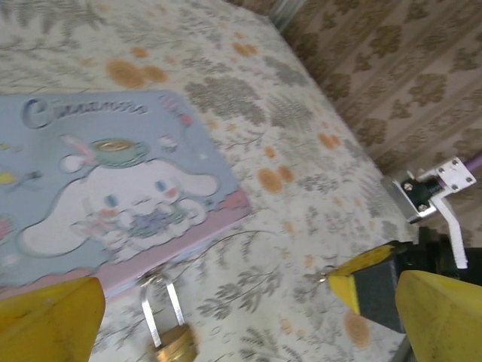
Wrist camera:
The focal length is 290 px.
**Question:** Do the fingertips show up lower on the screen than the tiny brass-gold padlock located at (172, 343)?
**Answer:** no

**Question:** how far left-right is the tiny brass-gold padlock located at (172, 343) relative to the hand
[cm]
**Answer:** left 5.1 centimetres

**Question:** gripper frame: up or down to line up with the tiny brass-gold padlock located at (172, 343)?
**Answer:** down

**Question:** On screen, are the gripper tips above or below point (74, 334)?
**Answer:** above

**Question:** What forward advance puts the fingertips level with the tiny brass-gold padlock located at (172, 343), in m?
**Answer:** ~0.060 metres

